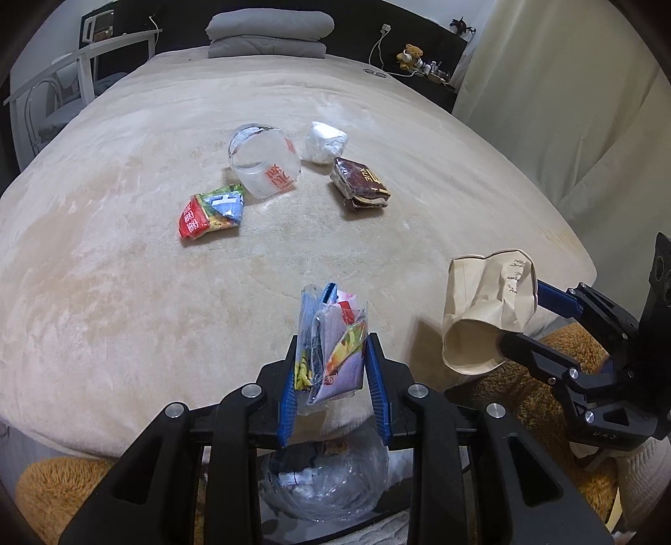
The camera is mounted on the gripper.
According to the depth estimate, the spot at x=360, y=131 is 39.8 cm from the camera.
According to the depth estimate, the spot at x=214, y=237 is 22.0 cm from the camera.
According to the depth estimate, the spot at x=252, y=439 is 6.3 cm from the camera.
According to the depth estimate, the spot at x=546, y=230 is 46.4 cm from the camera.
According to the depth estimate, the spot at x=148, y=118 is 30.5 cm from the camera.
